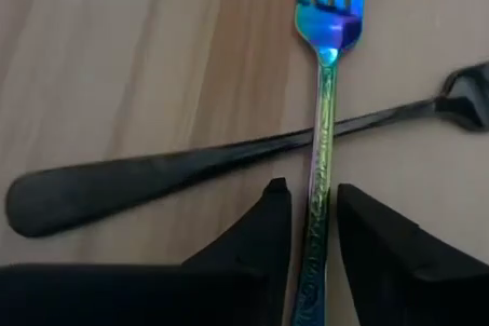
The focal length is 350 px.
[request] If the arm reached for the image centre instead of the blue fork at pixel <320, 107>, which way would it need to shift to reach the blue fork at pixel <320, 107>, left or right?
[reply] right
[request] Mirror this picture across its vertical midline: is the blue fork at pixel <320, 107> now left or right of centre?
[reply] left
